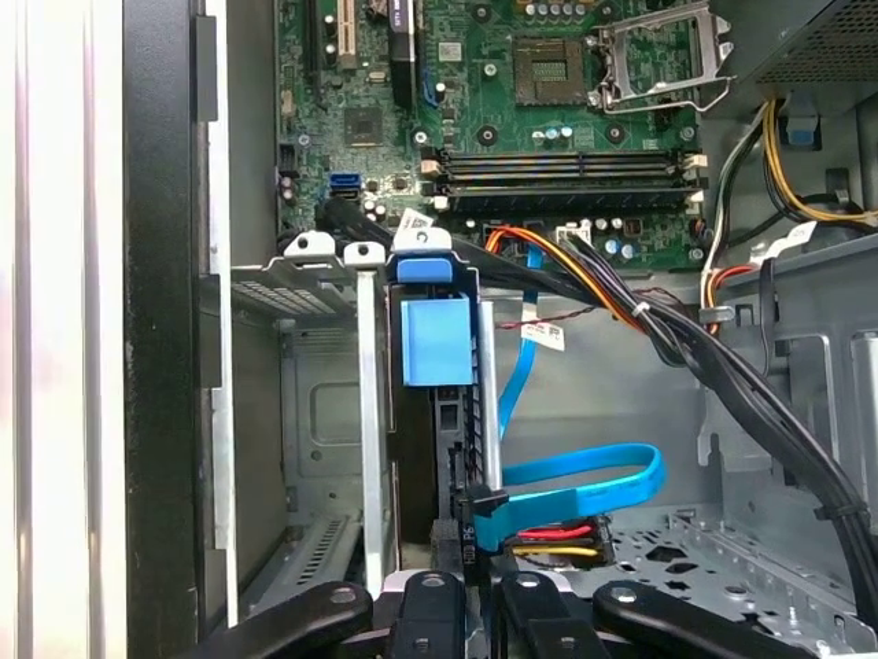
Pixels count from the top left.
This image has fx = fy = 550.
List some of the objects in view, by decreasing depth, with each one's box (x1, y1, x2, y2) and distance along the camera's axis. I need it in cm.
1. blue plastic latch: [787, 129, 815, 147], 33.0 cm
2. green motherboard: [277, 0, 701, 270], 31.5 cm
3. metal CPU socket bracket: [589, 0, 734, 114], 31.4 cm
4. black cable bundle: [716, 125, 763, 259], 31.4 cm
5. yellow wire: [763, 100, 871, 225], 29.6 cm
6. black cable bundle: [318, 200, 878, 629], 25.1 cm
7. blue plastic latch: [473, 443, 667, 552], 16.7 cm
8. blue plastic latch: [401, 298, 473, 387], 16.4 cm
9. blue plastic latch: [396, 258, 453, 284], 16.2 cm

